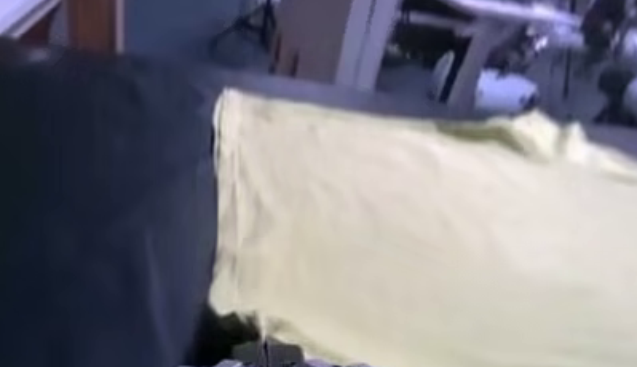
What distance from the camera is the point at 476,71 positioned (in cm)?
172.9

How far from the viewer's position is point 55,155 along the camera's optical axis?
1.421 feet

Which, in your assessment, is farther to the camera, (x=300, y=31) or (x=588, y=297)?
(x=300, y=31)

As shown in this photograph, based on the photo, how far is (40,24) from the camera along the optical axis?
111.9 cm

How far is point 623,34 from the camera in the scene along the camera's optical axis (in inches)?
69.24

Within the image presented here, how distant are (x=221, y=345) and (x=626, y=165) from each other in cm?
59.6

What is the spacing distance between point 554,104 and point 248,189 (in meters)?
3.698

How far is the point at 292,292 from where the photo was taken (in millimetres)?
356

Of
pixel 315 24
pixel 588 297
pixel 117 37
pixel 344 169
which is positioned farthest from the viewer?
pixel 315 24

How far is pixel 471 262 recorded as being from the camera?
43.9 cm

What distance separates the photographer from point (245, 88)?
65.6 cm

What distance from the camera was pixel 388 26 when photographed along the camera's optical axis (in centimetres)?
135.2

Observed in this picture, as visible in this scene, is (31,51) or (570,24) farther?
(570,24)

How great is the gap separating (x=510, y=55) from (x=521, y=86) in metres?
0.676

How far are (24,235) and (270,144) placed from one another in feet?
0.862

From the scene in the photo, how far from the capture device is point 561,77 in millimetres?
4271

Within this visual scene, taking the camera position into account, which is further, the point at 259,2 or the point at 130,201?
the point at 259,2

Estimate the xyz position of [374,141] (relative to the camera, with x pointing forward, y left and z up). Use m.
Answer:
(0.600, -0.059, 0.046)

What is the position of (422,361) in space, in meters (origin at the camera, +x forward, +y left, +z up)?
(0.330, -0.064, -0.111)

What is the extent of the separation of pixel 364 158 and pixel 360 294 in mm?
213

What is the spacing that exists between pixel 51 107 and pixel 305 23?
3.932 ft

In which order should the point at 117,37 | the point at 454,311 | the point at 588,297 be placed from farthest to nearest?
the point at 117,37 → the point at 588,297 → the point at 454,311

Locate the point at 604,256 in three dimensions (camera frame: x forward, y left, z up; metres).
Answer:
(0.497, -0.250, -0.066)
